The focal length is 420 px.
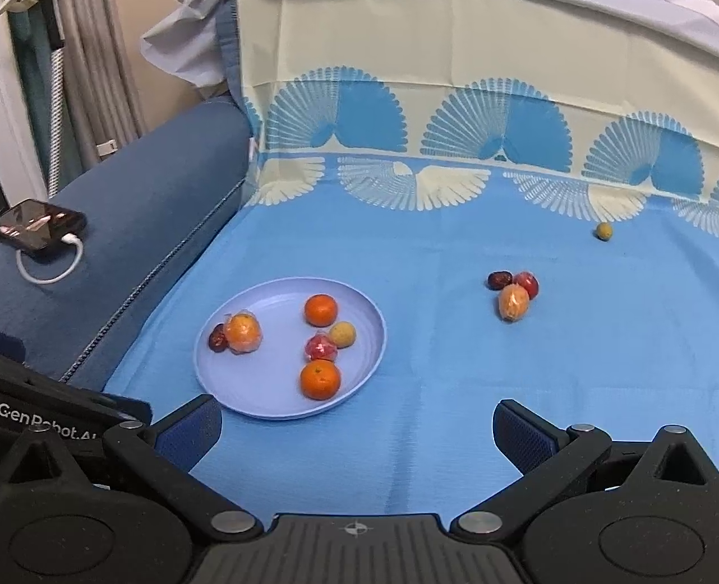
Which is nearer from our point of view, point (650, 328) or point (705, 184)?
point (650, 328)

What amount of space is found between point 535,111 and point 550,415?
0.539 m

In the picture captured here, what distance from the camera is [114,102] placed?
90.3 centimetres

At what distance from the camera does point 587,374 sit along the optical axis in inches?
14.72

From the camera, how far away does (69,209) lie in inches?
15.80

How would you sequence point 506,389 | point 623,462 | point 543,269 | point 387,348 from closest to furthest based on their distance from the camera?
point 623,462
point 506,389
point 387,348
point 543,269

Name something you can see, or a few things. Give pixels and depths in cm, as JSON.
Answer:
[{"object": "red fruit", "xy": [527, 284], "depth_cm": 45.9}, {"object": "small green-yellow fruit", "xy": [604, 231], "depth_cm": 53.9}, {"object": "date", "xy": [499, 280], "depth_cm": 48.2}, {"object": "phone", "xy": [39, 221], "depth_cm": 38.1}, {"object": "lilac plate", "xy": [362, 319], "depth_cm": 45.3}]

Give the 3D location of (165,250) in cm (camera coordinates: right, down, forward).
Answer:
(-26.4, -5.8, 53.0)

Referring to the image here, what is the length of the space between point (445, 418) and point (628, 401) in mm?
187

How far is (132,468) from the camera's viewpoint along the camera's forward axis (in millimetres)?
68

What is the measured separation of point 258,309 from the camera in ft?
1.578

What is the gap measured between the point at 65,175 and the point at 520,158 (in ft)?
3.240

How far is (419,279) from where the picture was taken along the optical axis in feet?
1.698

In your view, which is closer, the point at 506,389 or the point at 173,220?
the point at 506,389

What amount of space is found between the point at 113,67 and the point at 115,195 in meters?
0.715

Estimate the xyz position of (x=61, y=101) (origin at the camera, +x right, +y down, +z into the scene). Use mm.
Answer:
(-677, -441, 711)

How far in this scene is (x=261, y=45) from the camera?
0.689m

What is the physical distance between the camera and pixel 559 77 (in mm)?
603
